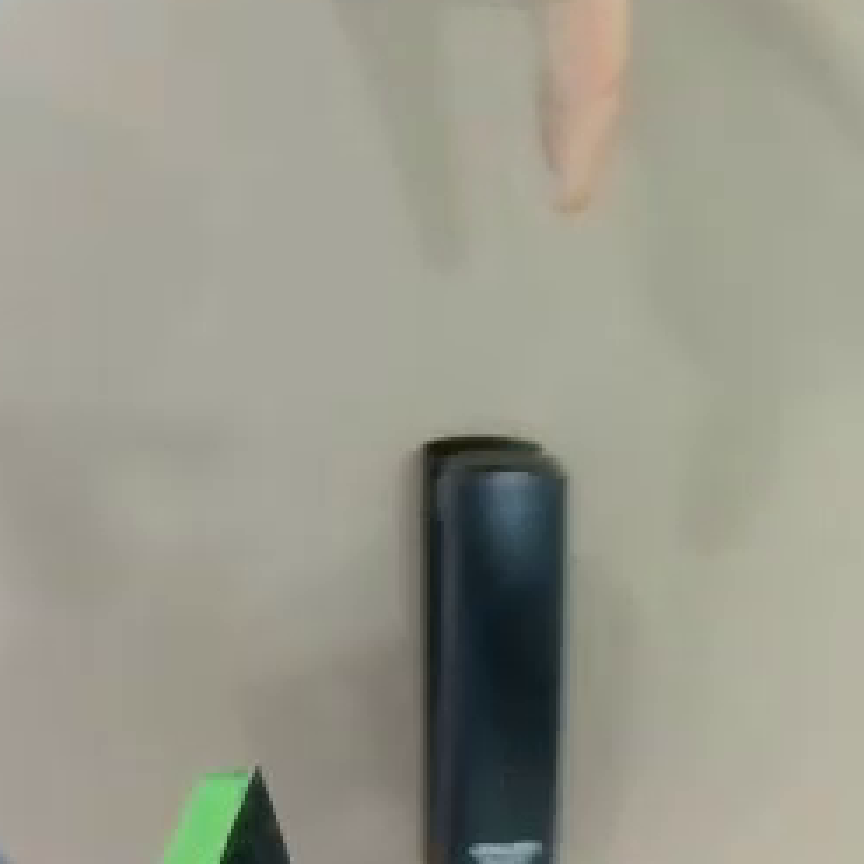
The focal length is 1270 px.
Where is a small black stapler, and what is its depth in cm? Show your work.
Position in the image: (494, 662)
Edge pixels: (425, 668), (561, 668)
Span in pixels = 561 - 425 = 136 px
True span ≈ 3.4 cm
Distance = focal length · true span / span in pixels = 1270 · 3.4 / 136 = 31.8 cm
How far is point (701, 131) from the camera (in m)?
0.365
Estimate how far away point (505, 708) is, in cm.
29.4
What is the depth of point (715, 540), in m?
0.355
